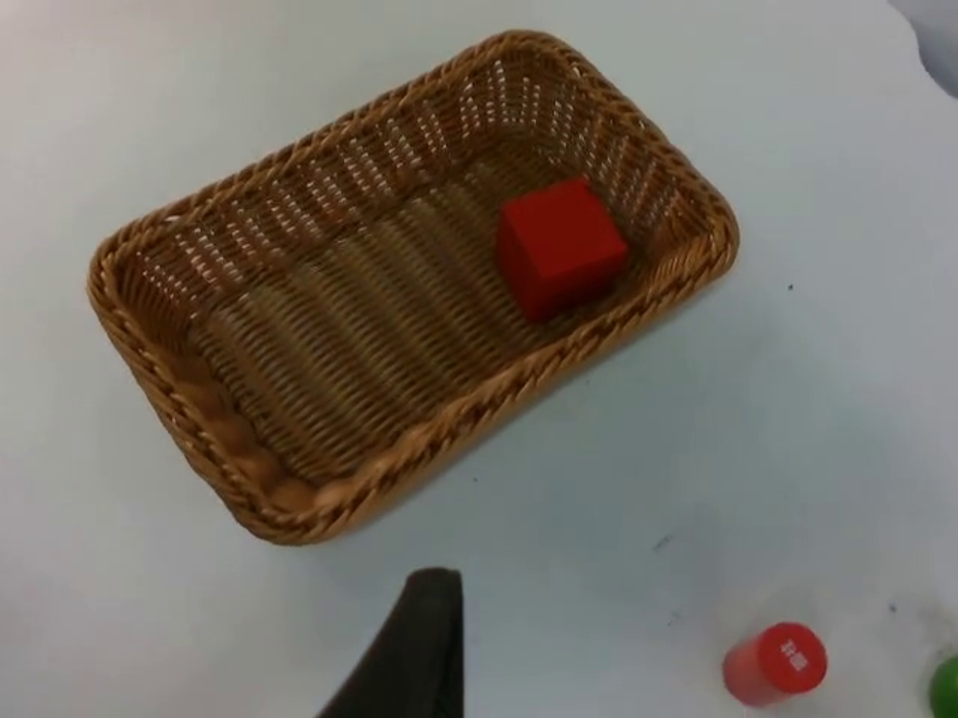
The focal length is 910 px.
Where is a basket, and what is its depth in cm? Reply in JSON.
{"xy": [166, 389], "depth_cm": 42.1}
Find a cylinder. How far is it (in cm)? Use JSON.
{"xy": [774, 661], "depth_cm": 37.8}
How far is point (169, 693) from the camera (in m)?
0.423
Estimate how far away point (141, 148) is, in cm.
55.9
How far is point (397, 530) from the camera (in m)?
0.459
